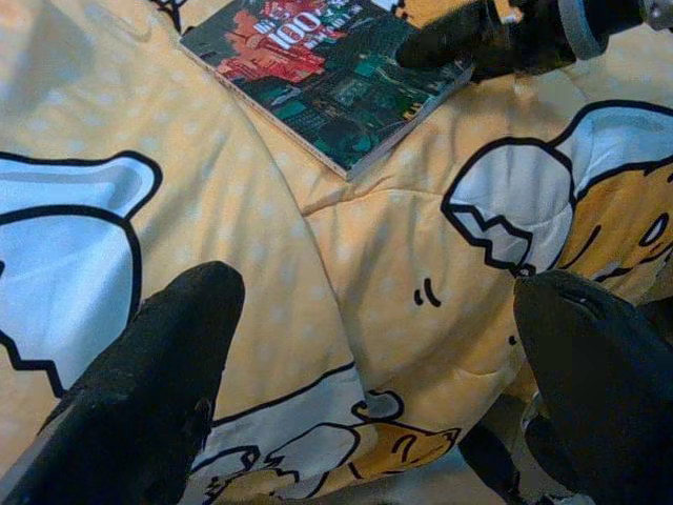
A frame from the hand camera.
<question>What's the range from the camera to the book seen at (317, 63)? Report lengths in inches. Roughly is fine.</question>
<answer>Roughly 13 inches</answer>
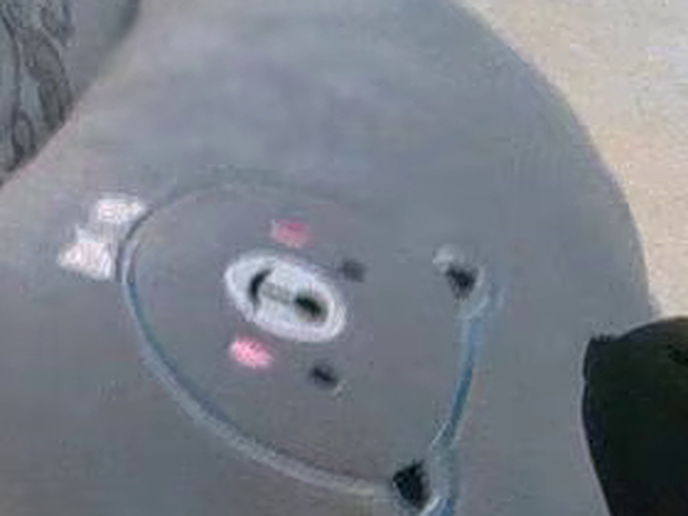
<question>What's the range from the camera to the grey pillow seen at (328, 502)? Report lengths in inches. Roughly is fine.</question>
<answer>Roughly 8 inches</answer>
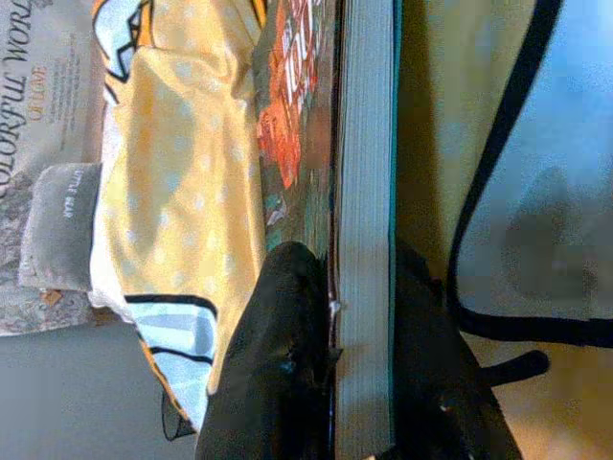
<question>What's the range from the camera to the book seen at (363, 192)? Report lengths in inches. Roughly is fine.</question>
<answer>Roughly 3 inches</answer>
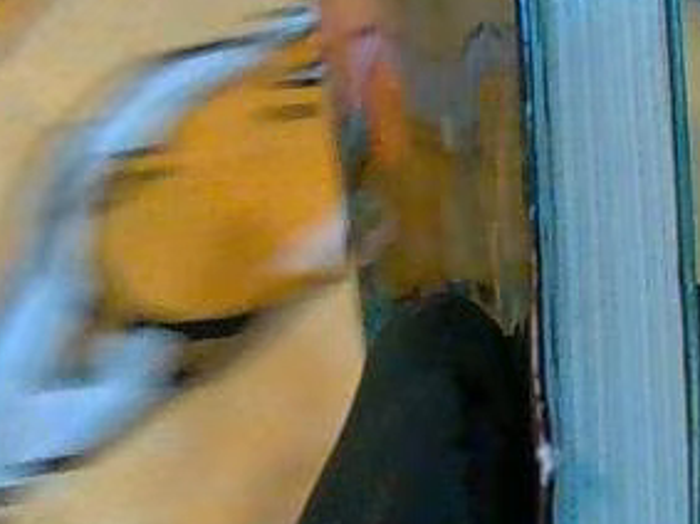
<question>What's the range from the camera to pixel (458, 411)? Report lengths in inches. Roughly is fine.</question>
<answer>Roughly 3 inches</answer>
